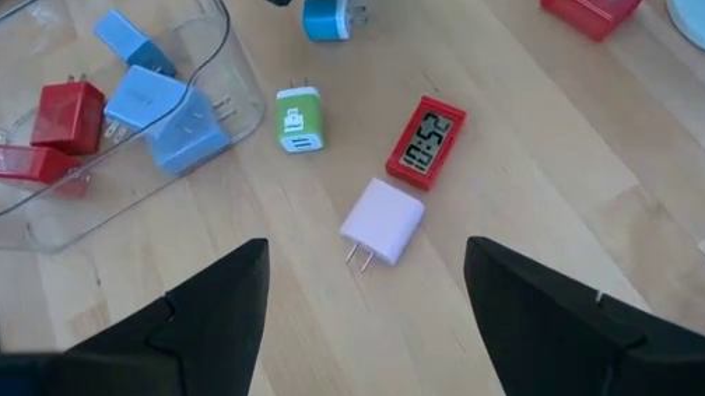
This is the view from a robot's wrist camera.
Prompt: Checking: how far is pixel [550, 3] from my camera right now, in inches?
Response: 13.6 inches

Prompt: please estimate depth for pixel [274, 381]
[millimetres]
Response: 307 millimetres

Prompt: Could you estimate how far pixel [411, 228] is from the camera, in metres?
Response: 0.308 metres

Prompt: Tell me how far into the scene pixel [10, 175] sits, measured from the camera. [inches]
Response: 13.5 inches

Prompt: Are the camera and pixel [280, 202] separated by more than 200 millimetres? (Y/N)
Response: Y

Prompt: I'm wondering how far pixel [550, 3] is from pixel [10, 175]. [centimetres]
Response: 44.0 centimetres

